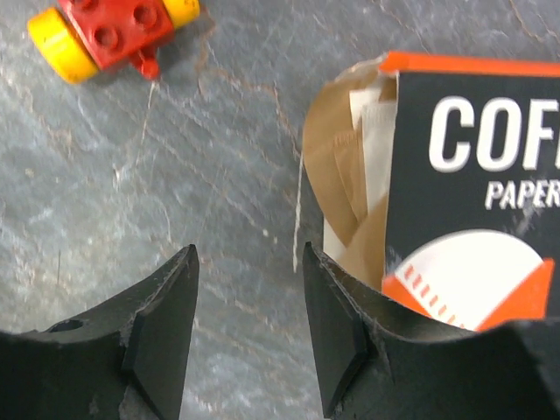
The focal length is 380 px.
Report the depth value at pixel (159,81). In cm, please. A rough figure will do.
approximately 17 cm
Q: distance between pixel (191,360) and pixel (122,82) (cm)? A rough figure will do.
approximately 15 cm
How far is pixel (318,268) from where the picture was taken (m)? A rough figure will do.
approximately 0.12 m
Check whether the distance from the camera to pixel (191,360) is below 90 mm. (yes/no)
no
